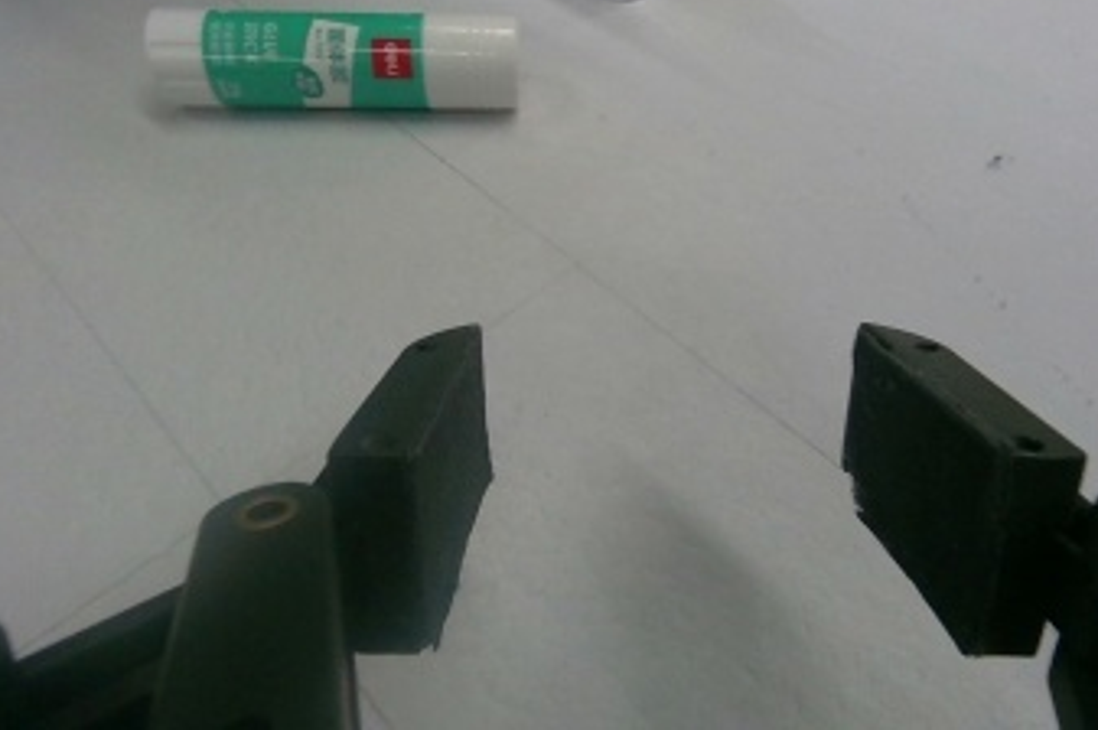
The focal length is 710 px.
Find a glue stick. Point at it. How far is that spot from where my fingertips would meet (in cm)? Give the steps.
Where the fingertips would meet: pixel (660, 379), depth ≈ 11.2 cm
Glue stick: pixel (232, 57), depth ≈ 18.4 cm
Ahead = object depth − fingertip depth = 18.4 − 11.2 = 7.2 cm
Right of the fingertips ≈ -10.6 cm
Down from the fingertips ≈ -8.0 cm
Straight-line distance = √(ahead² + right² + down²) = √(7.2² + (-10.6)² + (-8.0)²) = 15.1 cm
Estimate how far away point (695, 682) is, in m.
0.12
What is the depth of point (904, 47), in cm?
25.2
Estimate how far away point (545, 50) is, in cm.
23.3
